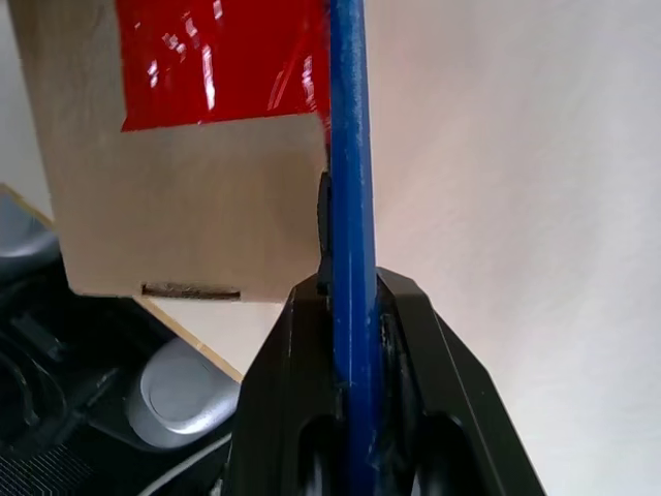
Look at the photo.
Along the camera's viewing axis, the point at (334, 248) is 70 mm out.
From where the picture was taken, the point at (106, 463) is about 320 mm away.
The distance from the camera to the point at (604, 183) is 150 mm.
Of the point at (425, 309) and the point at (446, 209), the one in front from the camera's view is the point at (425, 309).
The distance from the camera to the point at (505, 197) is 161 mm.
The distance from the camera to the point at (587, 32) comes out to 137 mm.
